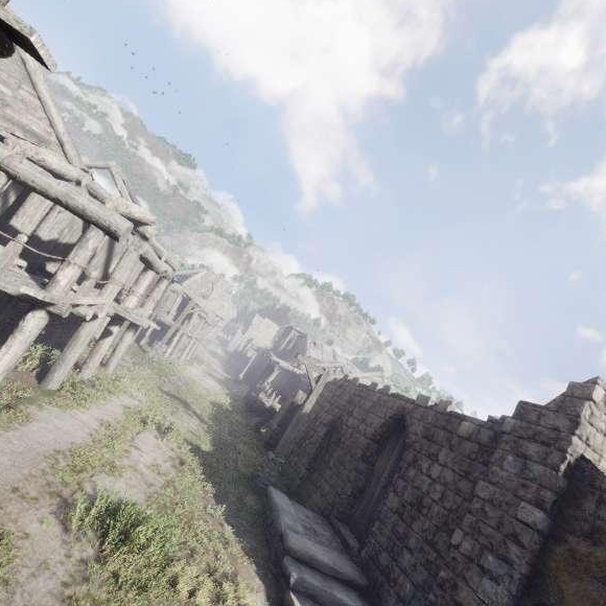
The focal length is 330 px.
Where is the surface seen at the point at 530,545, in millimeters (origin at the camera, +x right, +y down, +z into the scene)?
(3821, 4086, 5545)

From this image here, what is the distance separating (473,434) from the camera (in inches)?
318

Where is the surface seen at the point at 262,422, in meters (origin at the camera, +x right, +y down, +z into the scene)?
(-2.54, 7.56, 21.05)

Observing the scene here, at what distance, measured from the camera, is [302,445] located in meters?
15.3

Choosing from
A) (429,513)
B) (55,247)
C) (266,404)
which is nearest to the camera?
(429,513)

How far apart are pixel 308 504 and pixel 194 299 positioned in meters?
22.5

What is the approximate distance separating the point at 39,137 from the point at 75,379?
24.4 feet

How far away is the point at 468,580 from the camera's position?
235 inches

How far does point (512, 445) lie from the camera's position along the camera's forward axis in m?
6.79

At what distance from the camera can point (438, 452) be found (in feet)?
28.4

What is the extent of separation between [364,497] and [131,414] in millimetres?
7823

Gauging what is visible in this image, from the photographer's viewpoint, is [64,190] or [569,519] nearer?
[569,519]

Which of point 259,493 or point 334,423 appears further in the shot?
point 334,423

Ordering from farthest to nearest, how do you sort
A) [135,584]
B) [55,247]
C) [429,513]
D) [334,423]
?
[334,423] → [55,247] → [429,513] → [135,584]

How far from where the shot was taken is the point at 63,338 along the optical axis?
13500 mm

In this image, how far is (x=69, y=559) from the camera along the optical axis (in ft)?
15.3

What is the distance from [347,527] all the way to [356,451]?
2.26m

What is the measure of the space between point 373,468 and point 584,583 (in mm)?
6462

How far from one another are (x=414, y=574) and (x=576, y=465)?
4101 millimetres

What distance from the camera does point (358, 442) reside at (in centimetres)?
1189

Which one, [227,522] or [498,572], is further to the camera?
[227,522]

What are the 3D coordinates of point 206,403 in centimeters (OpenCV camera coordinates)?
(-545, 569, 1884)

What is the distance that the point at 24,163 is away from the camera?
778 centimetres
